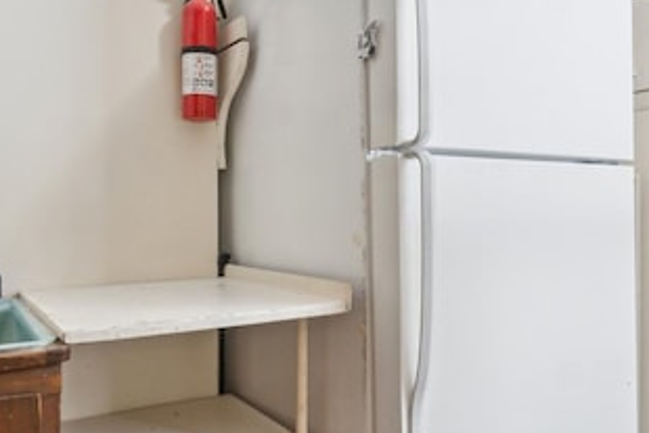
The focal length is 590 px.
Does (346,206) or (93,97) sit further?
(93,97)

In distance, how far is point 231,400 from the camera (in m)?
1.66

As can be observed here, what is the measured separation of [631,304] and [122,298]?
1.22 metres

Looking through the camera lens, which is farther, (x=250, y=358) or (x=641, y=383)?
(x=641, y=383)

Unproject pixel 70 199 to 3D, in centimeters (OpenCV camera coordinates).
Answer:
(-67, -4, 152)

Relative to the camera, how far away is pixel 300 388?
131 centimetres

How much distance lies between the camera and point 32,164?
1.47m

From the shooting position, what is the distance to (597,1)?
1436 mm

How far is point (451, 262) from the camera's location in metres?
1.18

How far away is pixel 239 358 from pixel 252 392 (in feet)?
0.36

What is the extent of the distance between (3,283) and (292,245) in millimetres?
718

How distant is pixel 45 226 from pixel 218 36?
28.4 inches

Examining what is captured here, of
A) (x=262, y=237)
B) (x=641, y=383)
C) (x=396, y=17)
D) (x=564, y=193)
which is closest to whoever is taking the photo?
(x=396, y=17)

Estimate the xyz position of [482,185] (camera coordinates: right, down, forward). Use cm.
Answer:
(32, -6, 122)

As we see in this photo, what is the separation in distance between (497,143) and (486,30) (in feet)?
0.76

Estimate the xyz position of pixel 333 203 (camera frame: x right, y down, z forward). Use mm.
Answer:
(17, -25, 1298)

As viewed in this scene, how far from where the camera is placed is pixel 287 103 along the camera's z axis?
4.81ft

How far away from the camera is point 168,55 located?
1676 mm

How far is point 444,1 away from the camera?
1.19 metres

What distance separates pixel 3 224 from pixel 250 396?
0.78 m

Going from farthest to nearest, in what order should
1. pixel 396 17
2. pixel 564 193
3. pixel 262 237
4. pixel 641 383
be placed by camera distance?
pixel 641 383 > pixel 262 237 > pixel 564 193 > pixel 396 17

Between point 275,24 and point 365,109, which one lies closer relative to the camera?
point 365,109

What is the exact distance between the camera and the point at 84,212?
154 cm
